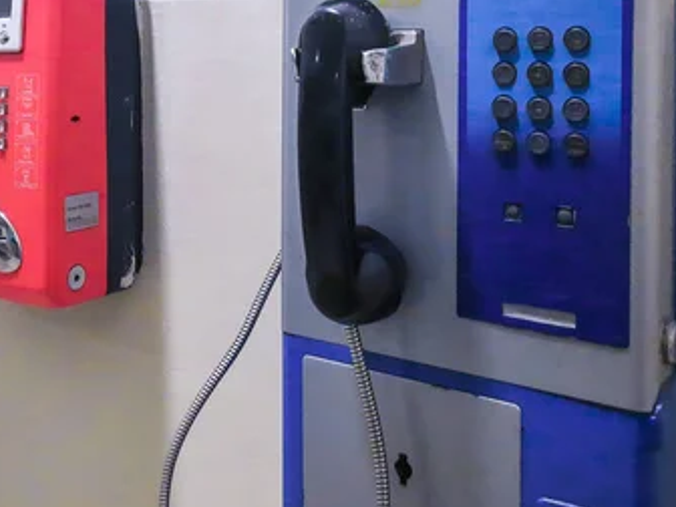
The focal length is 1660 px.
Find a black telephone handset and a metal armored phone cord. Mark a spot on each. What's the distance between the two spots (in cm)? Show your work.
Black telephone handset: at (326, 165), depth: about 119.2 cm
Metal armored phone cord: at (381, 497), depth: about 123.9 cm
Gap in the image plane: about 24.9 cm
Depth gap = 123.9 - 119.2 = 4.7 cm
Distance = sqrt(gap in the image plane^2 + depth gap^2) = sqrt(24.9^2 + 4.7^2) = 25.3 cm
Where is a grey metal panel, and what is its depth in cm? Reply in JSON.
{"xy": [431, 147], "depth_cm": 120.3}
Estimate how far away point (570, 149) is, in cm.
113.5
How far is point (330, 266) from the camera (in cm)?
119.5
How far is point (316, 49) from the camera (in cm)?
118.4
